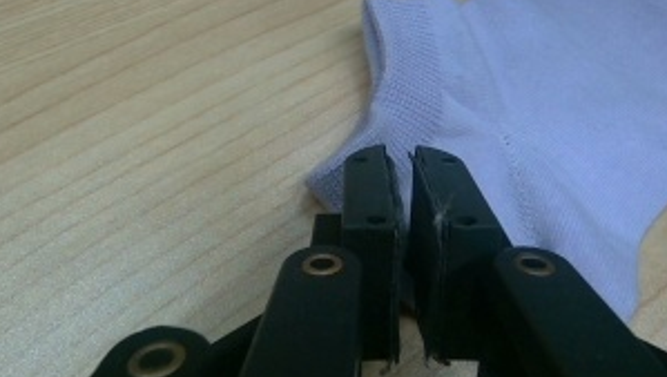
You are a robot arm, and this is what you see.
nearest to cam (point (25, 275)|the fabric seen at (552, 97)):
point (25, 275)
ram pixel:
no ram visible
